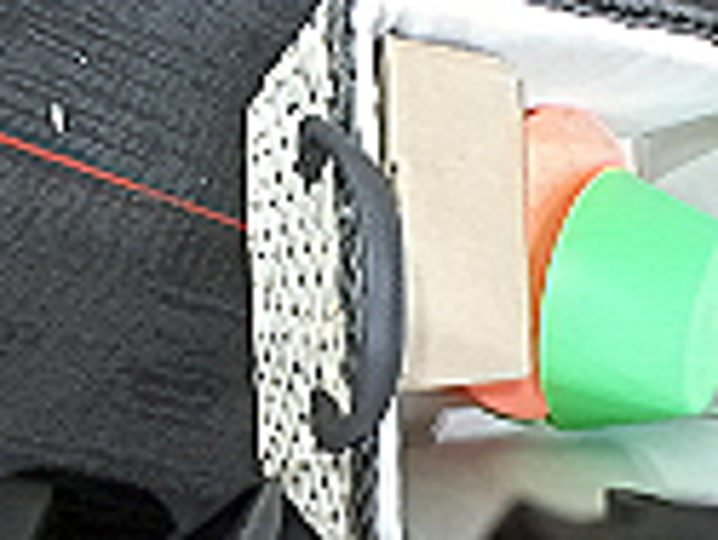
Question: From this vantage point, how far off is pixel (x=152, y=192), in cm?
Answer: About 34.4 cm

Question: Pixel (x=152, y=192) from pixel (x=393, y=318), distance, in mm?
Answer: About 236 mm

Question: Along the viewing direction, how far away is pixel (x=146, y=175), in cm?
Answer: About 34.4 cm

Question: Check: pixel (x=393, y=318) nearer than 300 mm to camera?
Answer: Yep

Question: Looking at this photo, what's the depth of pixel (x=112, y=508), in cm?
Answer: About 32.3 cm

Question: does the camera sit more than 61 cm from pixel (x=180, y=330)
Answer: Nope

